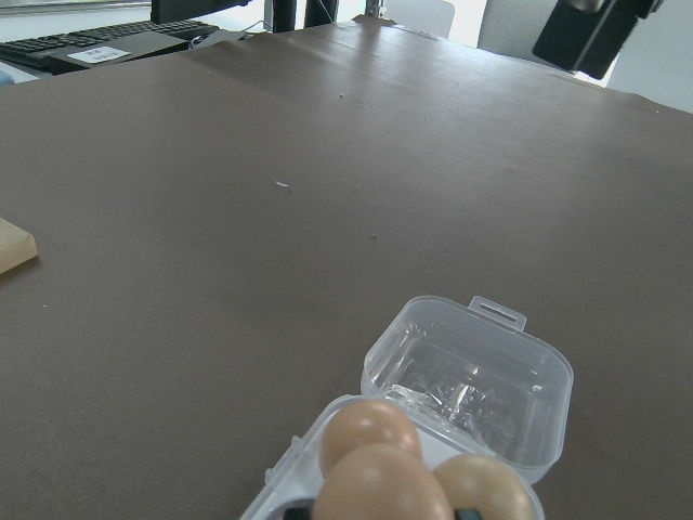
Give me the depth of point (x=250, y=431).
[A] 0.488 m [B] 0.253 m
B

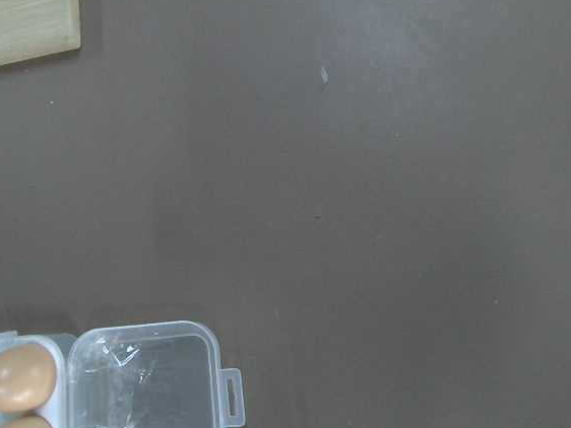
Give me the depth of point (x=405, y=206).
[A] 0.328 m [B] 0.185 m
A

